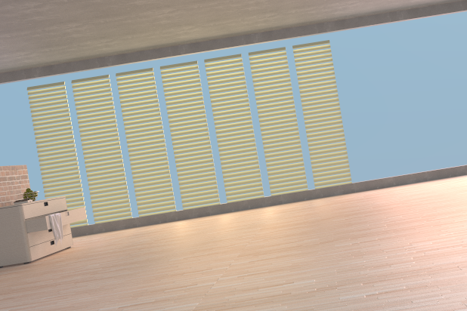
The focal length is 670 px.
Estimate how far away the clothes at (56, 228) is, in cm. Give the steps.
Endpoints: (53, 213), (60, 243)
Physical size ≈ 31.7 cm
Size in the image = √((60 - 53)² + (243 - 213)²) = 31 px
Depth = focal length × physical size / size in the image = 670 × 31.7 / 31 = 685.1 cm
